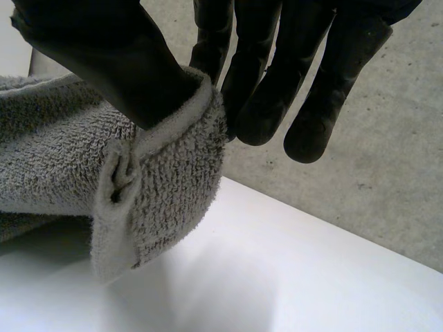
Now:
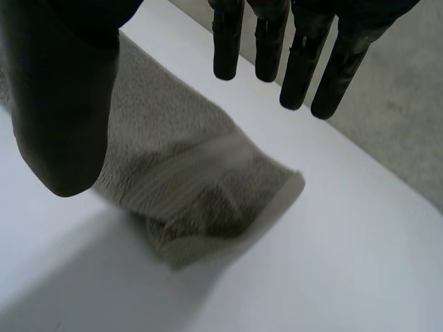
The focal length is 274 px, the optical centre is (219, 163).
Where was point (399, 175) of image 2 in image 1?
[395, 249]
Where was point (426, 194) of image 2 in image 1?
[429, 263]
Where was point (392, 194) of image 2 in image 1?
[400, 274]
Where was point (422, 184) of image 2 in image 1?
[421, 253]
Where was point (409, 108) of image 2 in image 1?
[378, 185]
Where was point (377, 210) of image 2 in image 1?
[397, 299]
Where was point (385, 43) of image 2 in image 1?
[336, 136]
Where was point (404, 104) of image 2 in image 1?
[372, 183]
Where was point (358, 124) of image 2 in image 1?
[338, 209]
